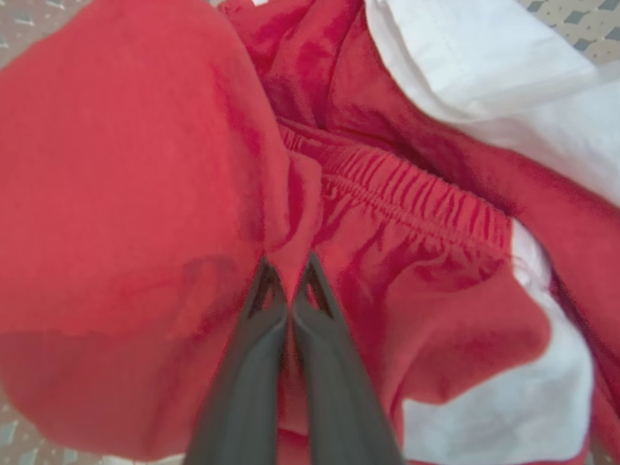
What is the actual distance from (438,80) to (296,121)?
5.7cm

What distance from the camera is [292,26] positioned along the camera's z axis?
0.157 m

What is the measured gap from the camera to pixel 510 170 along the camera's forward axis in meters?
0.119

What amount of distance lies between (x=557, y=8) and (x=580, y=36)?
0.052ft

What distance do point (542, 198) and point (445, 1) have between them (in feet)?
0.260

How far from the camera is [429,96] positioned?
12.5cm

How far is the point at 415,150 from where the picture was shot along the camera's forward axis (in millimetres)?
138

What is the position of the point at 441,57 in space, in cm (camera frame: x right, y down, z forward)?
(4.4, -5.9, 12.7)

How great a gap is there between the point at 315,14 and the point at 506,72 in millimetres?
78

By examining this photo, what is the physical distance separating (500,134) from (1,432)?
0.185 m

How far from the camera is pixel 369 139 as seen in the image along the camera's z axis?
148 millimetres

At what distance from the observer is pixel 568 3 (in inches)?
6.24

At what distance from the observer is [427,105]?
125mm

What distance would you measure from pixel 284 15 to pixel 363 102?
53 mm

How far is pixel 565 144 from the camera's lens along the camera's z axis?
0.104 m

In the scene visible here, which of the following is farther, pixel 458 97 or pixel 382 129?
pixel 382 129

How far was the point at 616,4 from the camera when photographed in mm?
142

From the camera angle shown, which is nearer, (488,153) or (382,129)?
(488,153)

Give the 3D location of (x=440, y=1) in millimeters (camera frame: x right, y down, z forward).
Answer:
(47, -84, 135)

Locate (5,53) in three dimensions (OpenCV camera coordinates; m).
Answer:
(-0.106, -0.062, 0.125)
